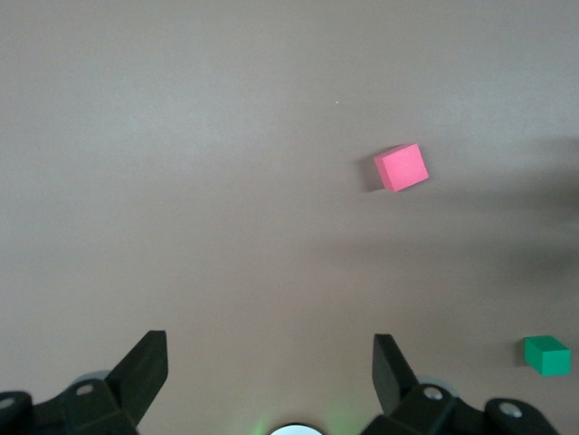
Point to the green cube. If it isn't there, say 'skip'.

column 547, row 354

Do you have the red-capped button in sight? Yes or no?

No.

Is the spot at column 217, row 393 nearer than 1000 millimetres to the camera or not? Yes or no?

Yes.

